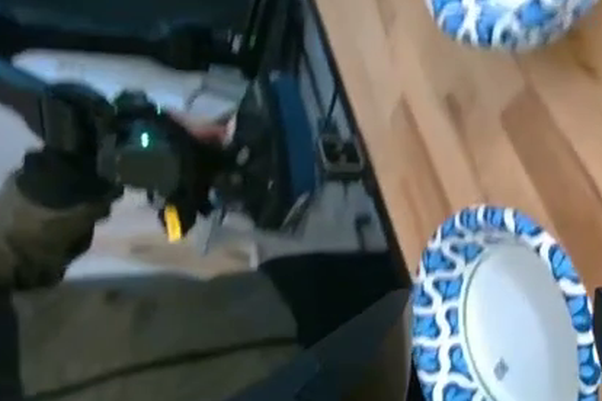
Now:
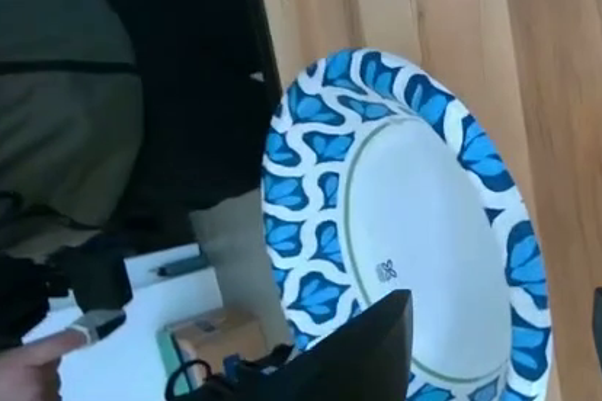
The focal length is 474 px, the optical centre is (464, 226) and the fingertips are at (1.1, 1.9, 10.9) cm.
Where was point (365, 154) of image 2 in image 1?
[471, 290]
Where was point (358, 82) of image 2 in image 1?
[460, 227]
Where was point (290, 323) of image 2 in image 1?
out of view
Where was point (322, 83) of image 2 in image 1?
[440, 239]
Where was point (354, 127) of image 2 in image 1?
[461, 270]
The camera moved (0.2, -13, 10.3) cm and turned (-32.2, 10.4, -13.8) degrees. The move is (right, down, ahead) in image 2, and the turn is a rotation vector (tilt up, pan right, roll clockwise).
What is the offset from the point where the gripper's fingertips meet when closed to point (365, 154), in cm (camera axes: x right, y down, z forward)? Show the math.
Match in image 1: (471, 290)
Lens distortion: small
With the camera's turn undone = (471, 290) rotated by (32.2, -10.4, 13.8) degrees = (397, -1)
Disparity in y = -1 − 154 = -155 px
Pixels from centre = -1 − 226 = -227 px
Depth = (focal length × move down − pixels from centre × move ahead) / disparity = (474 × (-13) − (-227) × 10.3) / (-155) = (-6162 − (-2338.1)) / (-155) = -3823.9 / (-155) = 24.7 cm
Right of the camera = (x − centre x) × depth / focal length = (365 − 464) × 24.7 / 474 = -5.2 cm
Down from the camera = (y − centre y) × depth / focal length = (154 − 226) × 24.7 / 474 = -3.8 cm
Offset = (right, down, depth) − fingertips = (-5.2, -3.8, 24.7) − (1.1, 1.9, 10.9) = (-6.3, -5.7, 13.8) cm
Between the fingers? no
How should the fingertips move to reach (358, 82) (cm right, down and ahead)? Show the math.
Match in image 1: (460, 227)
Lens distortion: small
With the camera's turn undone = (460, 227) rotated by (32.2, -10.4, 13.8) degrees = (400, -85)
Disparity in y = -85 − 82 = -167 px
Pixels from centre = -85 − 226 = -311 px
Depth = (focal length × move down − pixels from centre × move ahead) / disparity = (474 × (-13) − (-311) × 10.3) / (-167) = (-6162 − (-3203.3)) / (-167) = -2958.7 / (-167) = 17.7 cm
Right of the camera = (x − centre x) × depth / focal length = (358 − 464) × 17.7 / 474 = -4.0 cm
Down from the camera = (y − centre y) × depth / focal length = (82 − 226) × 17.7 / 474 = -5.4 cm
Offset = (right, down, depth) − fingertips = (-4.0, -5.4, 17.7) − (1.1, 1.9, 10.9) = (-5.1, -7.3, 6.8) cm
Between the fingers? no
